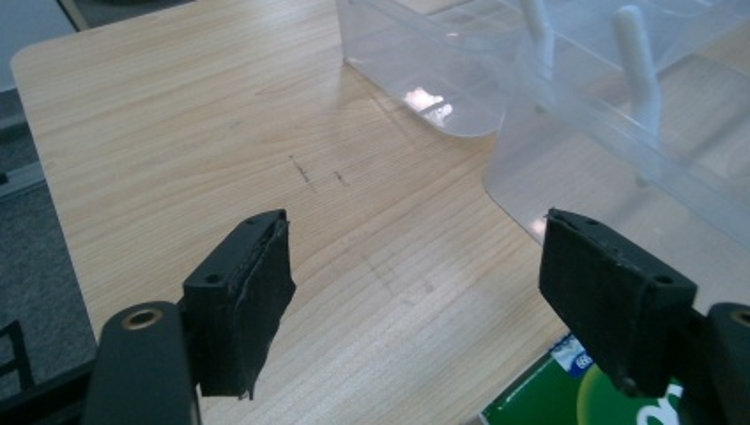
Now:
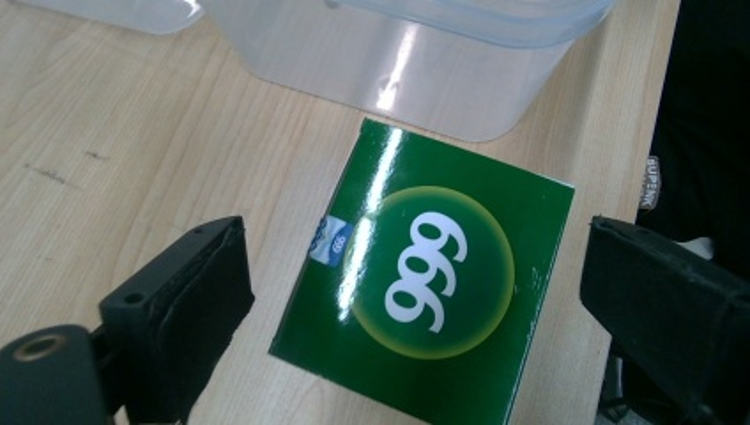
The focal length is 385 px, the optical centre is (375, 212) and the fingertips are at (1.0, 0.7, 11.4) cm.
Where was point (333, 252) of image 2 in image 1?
[576, 365]
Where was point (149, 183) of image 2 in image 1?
[366, 219]
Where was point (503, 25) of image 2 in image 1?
out of view
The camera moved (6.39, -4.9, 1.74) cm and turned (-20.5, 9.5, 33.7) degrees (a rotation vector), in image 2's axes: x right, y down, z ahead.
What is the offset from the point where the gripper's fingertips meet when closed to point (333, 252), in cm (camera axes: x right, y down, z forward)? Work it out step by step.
In image 1: (576, 365)
Lens distortion: small
Without the rotation = (576, 365) rotated by (20.5, -9.5, -33.7) degrees = (507, 117)
Shift in x = 507 - 333 = 174 px
Pixels from centre = 507 - 375 = 132 px
Depth = (focal length · move right - pixels from centre · move ahead) / shift = (385 · 6.39 - 132 · 1.74) / 174 = (2460.15 - 229.68) / 174 = 2230.47 / 174 = 12.8 cm
Right of the camera = (x - centre x) · depth / focal length = (333 - 375) · 12.8 / 385 = -1.4 cm
Down from the camera = (y - centre y) · depth / focal length = (252 - 212) · 12.8 / 385 = 1.3 cm
Offset = (right, down, depth) - fingertips = (-1.4, 1.3, 12.8) - (1.0, 0.7, 11.4) = (-2.4, 0.6, 1.4) cm
Is that point where the fingertips would close? maybe
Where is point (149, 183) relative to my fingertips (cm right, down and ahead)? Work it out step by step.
In image 1: (366, 219)
Lens distortion: small
Without the rotation = (366, 219) rotated by (20.5, -9.5, -33.7) degrees = (266, 107)
Shift in x = 266 - 149 = 117 px
Pixels from centre = 266 - 375 = -109 px
Depth = (focal length · move right - pixels from centre · move ahead) / shift = (385 · 6.39 - (-109) · 1.74) / 117 = (2460.15 - (-189.66)) / 117 = 2649.81 / 117 = 22.6 cm
Right of the camera = (x - centre x) · depth / focal length = (149 - 375) · 22.6 / 385 = -13.3 cm
Down from the camera = (y - centre y) · depth / focal length = (183 - 212) · 22.6 / 385 = -1.7 cm
Offset = (right, down, depth) - fingertips = (-13.3, -1.7, 22.6) - (1.0, 0.7, 11.4) = (-14.3, -2.4, 11.2) cm
Is that point where the fingertips would close? no
